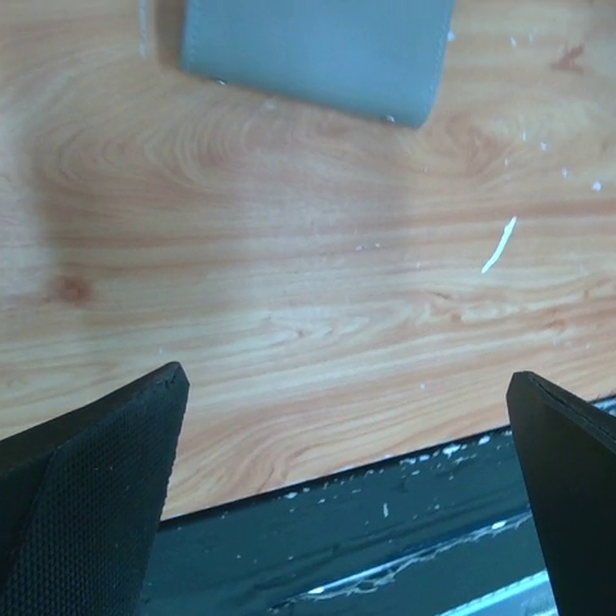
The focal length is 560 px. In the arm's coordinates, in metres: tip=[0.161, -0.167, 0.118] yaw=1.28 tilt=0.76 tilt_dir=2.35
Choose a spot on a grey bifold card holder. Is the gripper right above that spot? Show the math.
Grey bifold card holder: pixel (345, 54)
Where the gripper would land: (247, 302)
Error right in the image ≈ 0.033 m
Error up in the image ≈ 0.102 m
Image right, in the arm's axes = (cos(yaw), sin(yaw)) = (cos(1.28), sin(1.28)) = (0.287, 0.958)
Image up, in the arm's axes = (-sin(yaw), cos(yaw)) = (-0.958, 0.287)
Move = error right × image right + error up × image up = 0.033 × (0.287, 0.958) + 0.102 × (-0.958, 0.287) = (-0.088, 0.061) m
Target = tip + move = (0.161, -0.167) + (-0.088, 0.061) = (0.073, -0.106) m
Length of the move = √((-0.088)² + 0.061²) = 0.107 m
Lined up (within 0.02 m)? 0.107 ≥ 0.02, so no
